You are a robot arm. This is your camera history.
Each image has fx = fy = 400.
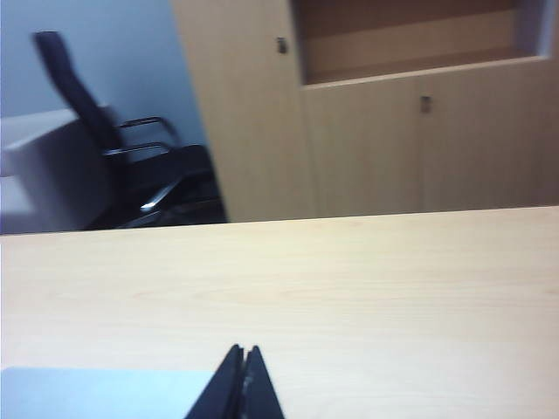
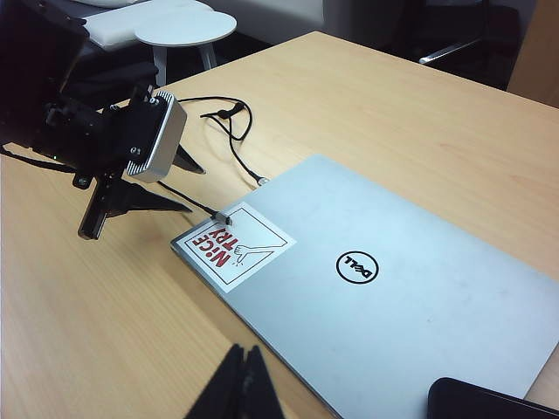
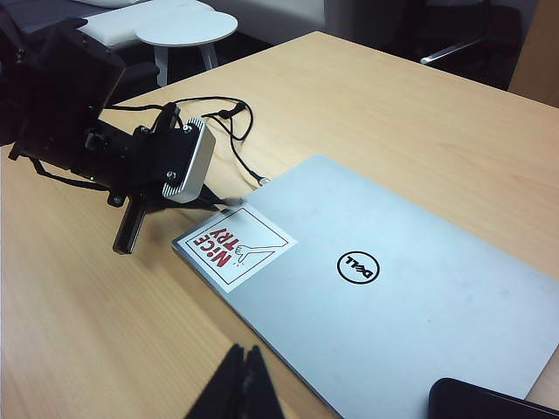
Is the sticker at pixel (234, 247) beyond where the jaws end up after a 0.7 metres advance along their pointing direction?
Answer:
No
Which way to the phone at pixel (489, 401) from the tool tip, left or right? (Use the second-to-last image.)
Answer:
I'm going with right.
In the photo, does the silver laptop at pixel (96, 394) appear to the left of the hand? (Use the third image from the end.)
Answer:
Yes
